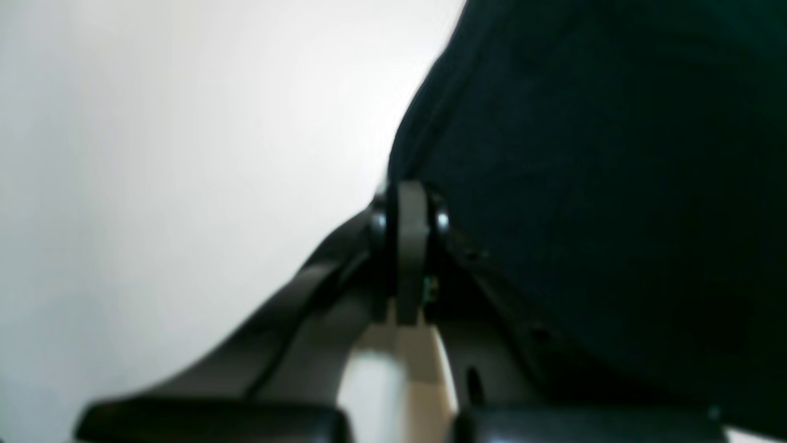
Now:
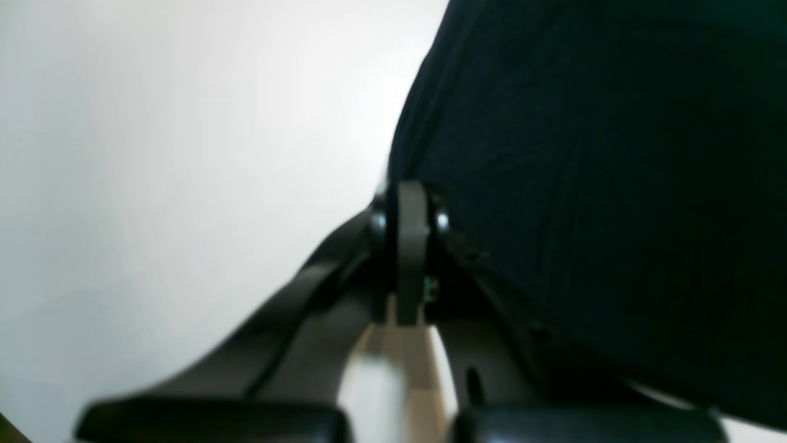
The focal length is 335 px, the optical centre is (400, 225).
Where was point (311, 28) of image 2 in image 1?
[319, 25]
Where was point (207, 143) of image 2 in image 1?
[206, 145]
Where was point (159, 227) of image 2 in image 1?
[152, 235]
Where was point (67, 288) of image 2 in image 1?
[50, 300]
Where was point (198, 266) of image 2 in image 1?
[192, 278]
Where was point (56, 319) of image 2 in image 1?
[38, 333]
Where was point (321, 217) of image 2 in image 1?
[327, 227]
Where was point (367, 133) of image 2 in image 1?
[378, 138]
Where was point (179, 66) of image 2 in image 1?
[178, 62]
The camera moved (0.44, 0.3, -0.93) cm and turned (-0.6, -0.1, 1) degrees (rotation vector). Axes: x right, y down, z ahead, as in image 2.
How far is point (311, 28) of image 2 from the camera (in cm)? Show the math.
In image 1: (319, 25)
Lens distortion: small
Without the rotation = (319, 25) rotated by (0.6, 0.1, -1) degrees = (316, 22)
Disparity in y = 22 − 28 = -6 px, too small to triangulate
Depth ≈ 14.3 cm
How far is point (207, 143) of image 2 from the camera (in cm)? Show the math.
In image 1: (206, 145)
Lens distortion: small
Without the rotation = (206, 145) rotated by (0.6, 0.1, -1) degrees = (205, 145)
Disparity in x = 205 − 207 = -2 px, too small to triangulate
Depth ≈ 13.3 cm
